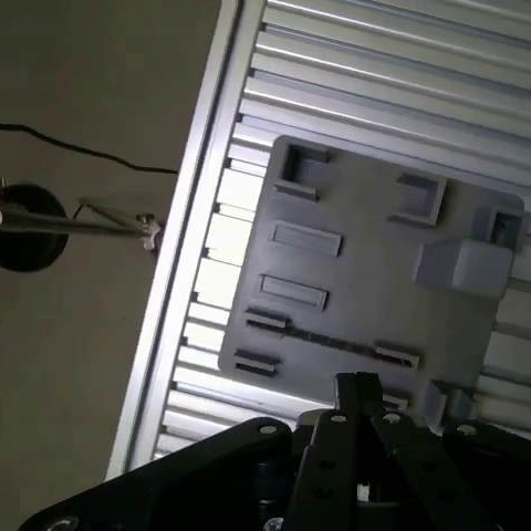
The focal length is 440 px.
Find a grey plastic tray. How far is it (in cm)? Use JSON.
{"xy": [378, 262], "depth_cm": 36.4}
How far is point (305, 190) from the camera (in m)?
0.329
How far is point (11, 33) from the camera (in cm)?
115.1
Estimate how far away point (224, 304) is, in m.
0.378
